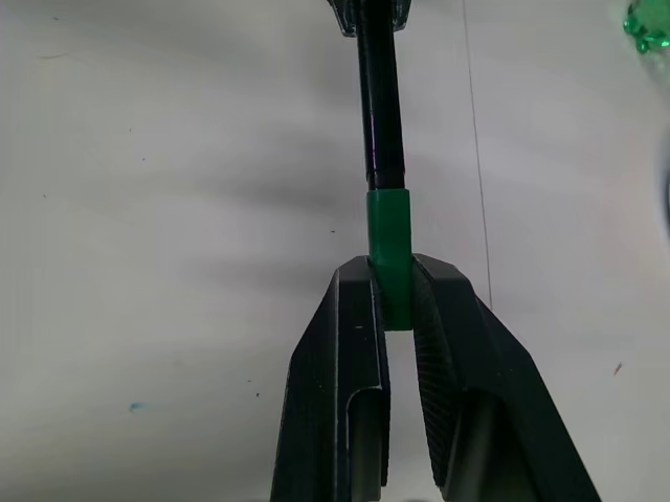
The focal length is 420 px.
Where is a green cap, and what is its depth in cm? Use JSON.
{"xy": [388, 252], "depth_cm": 9.4}
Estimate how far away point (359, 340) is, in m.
0.067
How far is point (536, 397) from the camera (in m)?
0.060
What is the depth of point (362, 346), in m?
0.065
